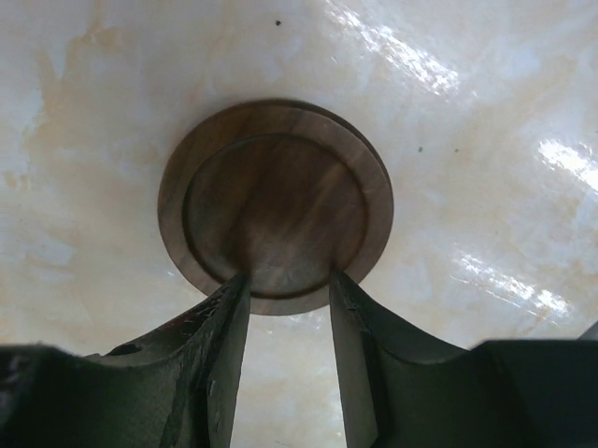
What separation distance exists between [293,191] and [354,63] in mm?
48

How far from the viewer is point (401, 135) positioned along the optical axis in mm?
133

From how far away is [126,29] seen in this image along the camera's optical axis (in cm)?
11.3

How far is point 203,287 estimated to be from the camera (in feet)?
0.49

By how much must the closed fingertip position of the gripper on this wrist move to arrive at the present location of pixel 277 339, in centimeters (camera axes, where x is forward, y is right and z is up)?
(2.5, -0.6, -3.3)

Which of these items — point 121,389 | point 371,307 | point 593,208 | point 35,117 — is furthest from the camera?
point 593,208

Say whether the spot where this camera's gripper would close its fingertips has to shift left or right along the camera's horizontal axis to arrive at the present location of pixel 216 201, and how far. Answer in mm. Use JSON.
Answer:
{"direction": "left", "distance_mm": 26}

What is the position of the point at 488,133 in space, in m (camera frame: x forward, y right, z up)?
(0.134, 0.070, 0.034)

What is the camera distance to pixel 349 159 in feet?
0.42

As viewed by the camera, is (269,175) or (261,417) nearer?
(269,175)

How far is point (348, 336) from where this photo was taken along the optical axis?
99 mm

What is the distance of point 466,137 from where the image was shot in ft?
0.44

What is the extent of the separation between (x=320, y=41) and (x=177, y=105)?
0.170 feet

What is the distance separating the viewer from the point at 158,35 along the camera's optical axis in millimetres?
114

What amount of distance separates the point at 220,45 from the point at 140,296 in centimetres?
10.7

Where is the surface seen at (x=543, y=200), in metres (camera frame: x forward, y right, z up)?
(0.147, 0.100, 0.011)

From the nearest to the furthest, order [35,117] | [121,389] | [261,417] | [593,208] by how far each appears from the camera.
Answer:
[121,389] → [35,117] → [593,208] → [261,417]

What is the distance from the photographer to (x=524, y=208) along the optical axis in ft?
0.49

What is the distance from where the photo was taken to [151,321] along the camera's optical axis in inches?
6.50

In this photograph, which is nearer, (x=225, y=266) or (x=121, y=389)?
(x=121, y=389)

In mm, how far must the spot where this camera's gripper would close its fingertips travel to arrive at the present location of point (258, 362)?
58

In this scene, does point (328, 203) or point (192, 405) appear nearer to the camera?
point (192, 405)

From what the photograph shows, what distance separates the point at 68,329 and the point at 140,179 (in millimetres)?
84

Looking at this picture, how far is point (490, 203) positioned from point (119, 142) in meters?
0.14

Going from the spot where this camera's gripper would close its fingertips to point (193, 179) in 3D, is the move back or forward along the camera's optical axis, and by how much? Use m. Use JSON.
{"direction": "back", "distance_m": 0.018}

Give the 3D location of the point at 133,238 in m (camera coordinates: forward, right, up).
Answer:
(0.146, -0.066, -0.005)
